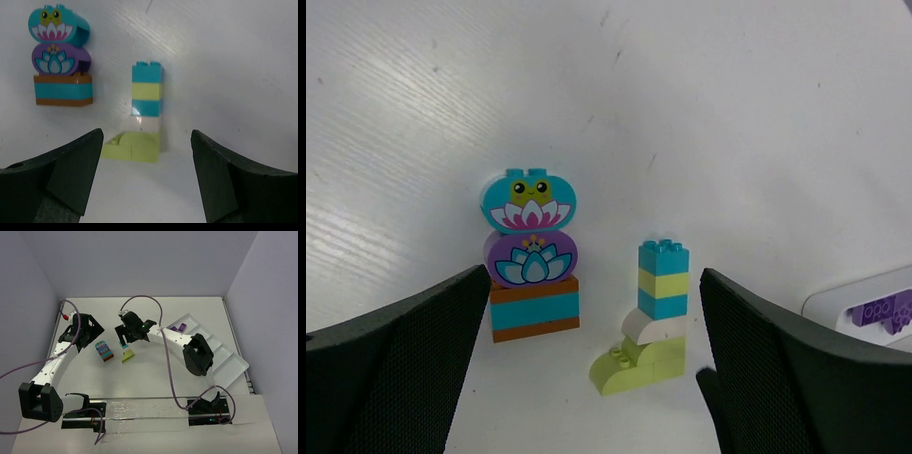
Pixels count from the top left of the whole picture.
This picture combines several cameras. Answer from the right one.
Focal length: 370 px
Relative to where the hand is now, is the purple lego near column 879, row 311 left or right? Right
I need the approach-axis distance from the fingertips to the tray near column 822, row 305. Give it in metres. Around 0.114 metres
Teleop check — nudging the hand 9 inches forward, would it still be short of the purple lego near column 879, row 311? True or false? False
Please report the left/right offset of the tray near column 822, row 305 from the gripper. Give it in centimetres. Right: 24.0 centimetres
